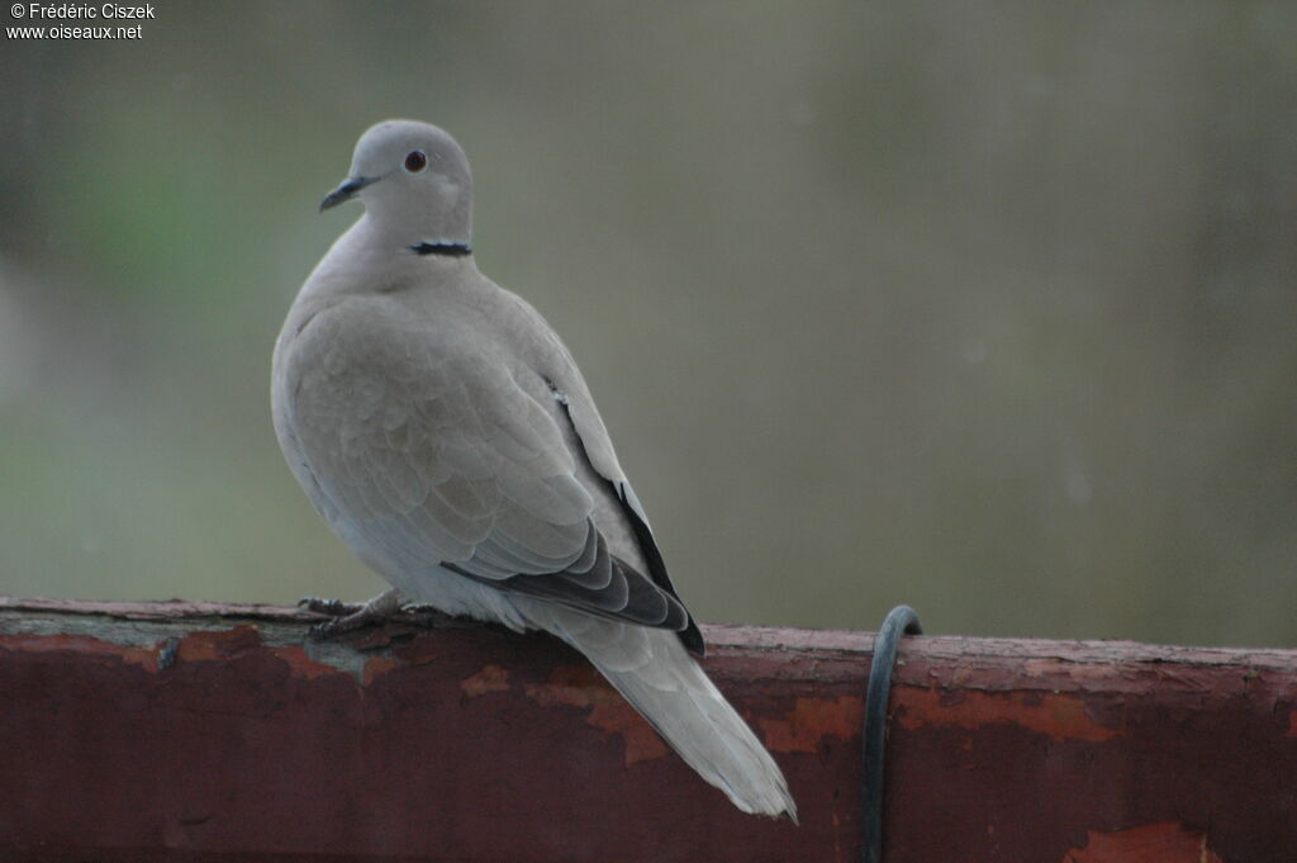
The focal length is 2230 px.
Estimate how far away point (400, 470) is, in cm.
83.9
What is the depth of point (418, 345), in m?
0.849
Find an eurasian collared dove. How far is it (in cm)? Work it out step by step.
Location: (484, 453)
Edges: (323, 204), (749, 811)
Size in pixels = √((749 − 323)² + (811 − 204)²) = 742 px
Real size ≈ 28.0 cm
Distance from the camera = focal length × real size / size in pixels = 2230 × 28.0 / 742 = 84.2 cm
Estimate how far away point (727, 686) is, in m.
0.711
